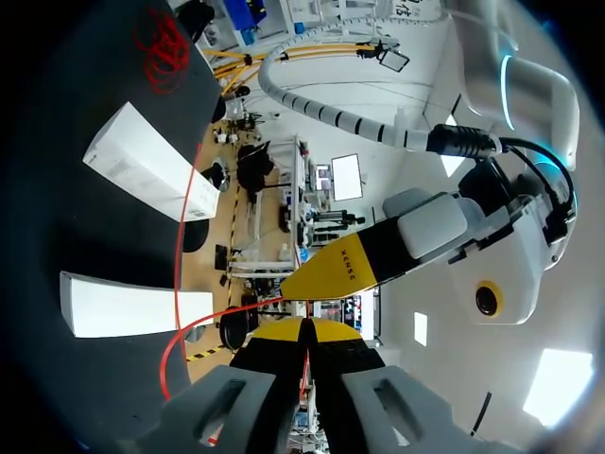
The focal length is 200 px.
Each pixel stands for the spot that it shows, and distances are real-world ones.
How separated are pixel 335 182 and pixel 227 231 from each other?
56.39 inches

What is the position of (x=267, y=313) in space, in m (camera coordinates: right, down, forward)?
(-0.484, 0.998, 2.260)

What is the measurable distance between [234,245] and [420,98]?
3202mm

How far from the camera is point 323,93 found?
2.147 m

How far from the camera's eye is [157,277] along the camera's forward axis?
12.20 inches

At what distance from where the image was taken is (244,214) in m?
2.385

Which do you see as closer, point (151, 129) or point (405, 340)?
point (151, 129)

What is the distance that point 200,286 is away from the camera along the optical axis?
1463mm

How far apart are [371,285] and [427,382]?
3.782m

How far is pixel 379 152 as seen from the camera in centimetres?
343.4

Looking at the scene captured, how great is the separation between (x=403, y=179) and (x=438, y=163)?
5.141 ft

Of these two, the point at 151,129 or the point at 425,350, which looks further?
the point at 425,350

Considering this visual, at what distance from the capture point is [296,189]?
1971mm

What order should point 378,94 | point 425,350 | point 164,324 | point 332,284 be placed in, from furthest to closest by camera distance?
point 425,350, point 378,94, point 164,324, point 332,284

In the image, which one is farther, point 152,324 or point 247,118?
point 247,118

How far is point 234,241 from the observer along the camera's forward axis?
2.129 meters

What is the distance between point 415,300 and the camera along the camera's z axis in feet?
10.982

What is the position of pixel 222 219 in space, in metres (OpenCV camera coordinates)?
(-0.866, -0.120, 1.903)

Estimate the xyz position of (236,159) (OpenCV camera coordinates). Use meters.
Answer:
(-0.852, -0.870, 2.183)

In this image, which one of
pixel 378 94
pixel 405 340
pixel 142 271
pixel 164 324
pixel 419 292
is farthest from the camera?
pixel 405 340

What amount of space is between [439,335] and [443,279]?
2.905 feet

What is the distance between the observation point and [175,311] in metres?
0.236

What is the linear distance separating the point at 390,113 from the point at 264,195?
2405mm
